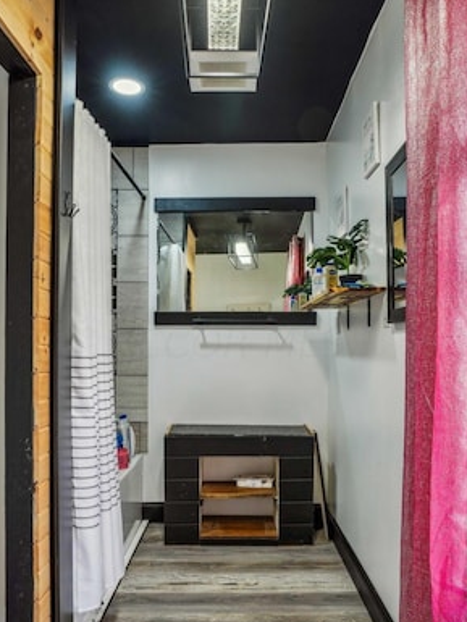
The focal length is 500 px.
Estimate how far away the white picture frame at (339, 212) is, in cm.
284.8
